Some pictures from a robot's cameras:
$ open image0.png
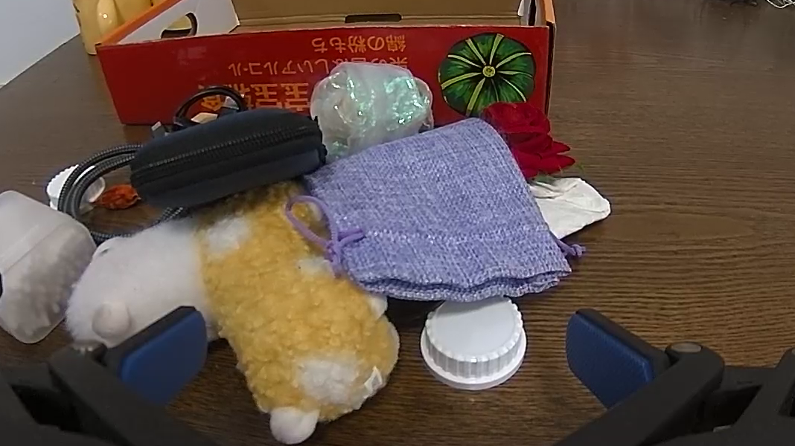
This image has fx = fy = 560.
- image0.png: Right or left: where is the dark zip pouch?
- left
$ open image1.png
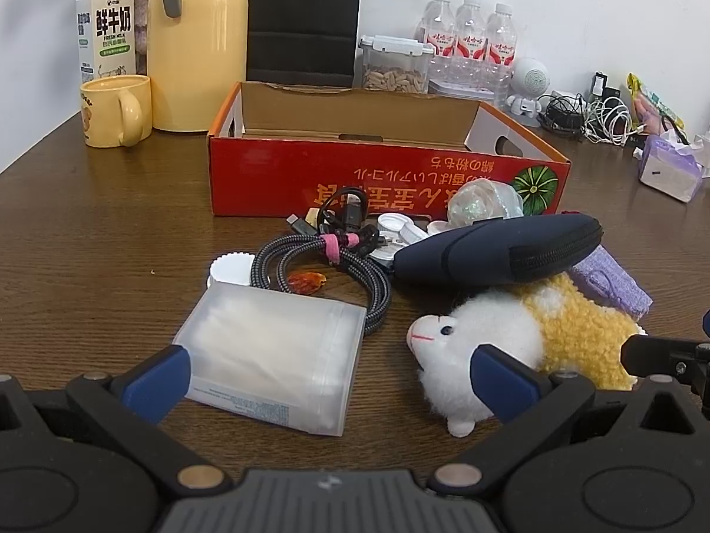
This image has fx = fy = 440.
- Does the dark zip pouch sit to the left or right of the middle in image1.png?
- right
